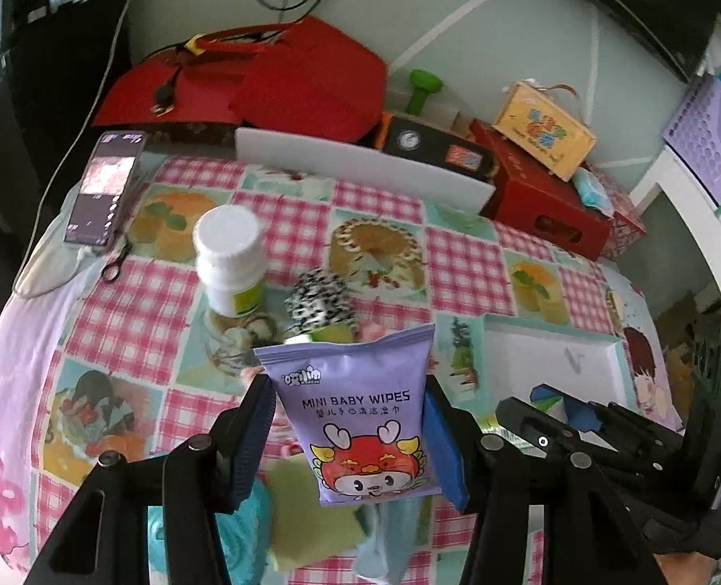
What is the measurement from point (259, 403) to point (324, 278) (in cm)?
20.7

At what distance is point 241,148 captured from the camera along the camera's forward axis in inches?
16.47

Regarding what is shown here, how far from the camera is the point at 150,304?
26.3 cm

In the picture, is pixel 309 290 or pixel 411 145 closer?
pixel 309 290

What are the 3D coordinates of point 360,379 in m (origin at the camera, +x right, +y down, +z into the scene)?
(0.000, 0.030, 0.106)

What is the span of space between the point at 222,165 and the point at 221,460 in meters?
0.409

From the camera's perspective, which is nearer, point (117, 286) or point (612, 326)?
point (117, 286)

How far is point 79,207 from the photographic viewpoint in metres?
0.260

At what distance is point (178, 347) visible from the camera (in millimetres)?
251

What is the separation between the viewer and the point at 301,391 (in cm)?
10.9

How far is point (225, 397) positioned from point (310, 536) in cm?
13.4

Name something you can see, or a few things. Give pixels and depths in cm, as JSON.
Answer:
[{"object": "baby wipes pack", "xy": [359, 416], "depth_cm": 10.8}, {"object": "tabletop", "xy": [137, 318], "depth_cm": 25.0}]

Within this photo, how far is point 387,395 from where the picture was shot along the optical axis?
10.6cm

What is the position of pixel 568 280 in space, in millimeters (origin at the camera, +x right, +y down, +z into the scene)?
(340, -22, 440)

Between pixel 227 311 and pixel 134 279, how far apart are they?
0.121 meters

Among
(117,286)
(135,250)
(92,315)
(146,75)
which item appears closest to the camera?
(92,315)

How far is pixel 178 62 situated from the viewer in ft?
1.299

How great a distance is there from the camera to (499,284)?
15.32 inches
